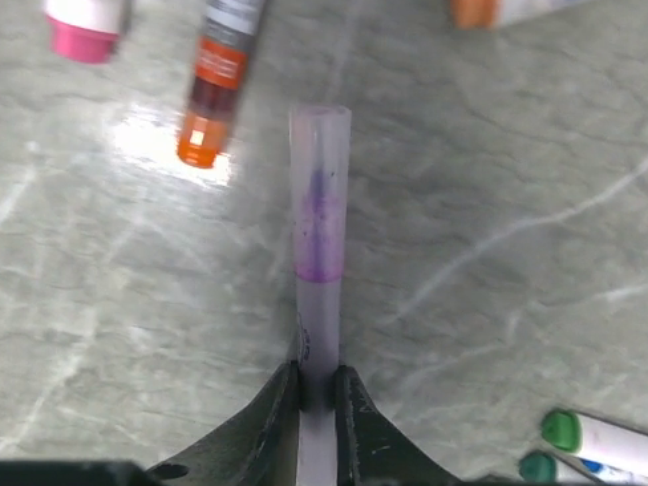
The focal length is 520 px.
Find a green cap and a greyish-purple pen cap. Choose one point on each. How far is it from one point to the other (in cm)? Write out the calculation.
Green cap: at (561, 425), depth ≈ 16.0 cm
Greyish-purple pen cap: at (319, 126), depth ≈ 10.1 cm
Difference across the image ≈ 10.1 cm
Depth difference = 16.0 - 10.1 = 5.9 cm
Distance = sqrt(difference across the image^2 + depth difference^2) = sqrt(10.1^2 + 5.9^2) = 11.7 cm
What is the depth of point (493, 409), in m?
0.164
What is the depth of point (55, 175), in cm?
11.9
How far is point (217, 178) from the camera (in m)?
0.121
